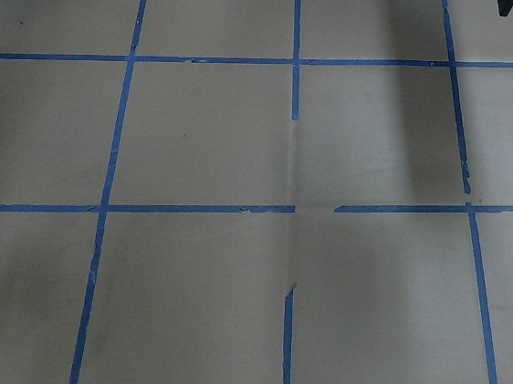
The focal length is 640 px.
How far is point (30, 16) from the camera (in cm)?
99.1
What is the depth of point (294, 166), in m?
0.882
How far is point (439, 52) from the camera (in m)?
0.989
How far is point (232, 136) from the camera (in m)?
0.903
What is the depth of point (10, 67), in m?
0.943
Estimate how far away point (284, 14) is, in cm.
101.1
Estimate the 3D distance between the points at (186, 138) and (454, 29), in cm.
44.7
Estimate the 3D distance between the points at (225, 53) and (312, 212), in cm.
29.0
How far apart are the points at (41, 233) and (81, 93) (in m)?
0.212
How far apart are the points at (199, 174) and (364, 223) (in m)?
0.235
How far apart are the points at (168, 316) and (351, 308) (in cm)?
22.5
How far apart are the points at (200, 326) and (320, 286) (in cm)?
15.3
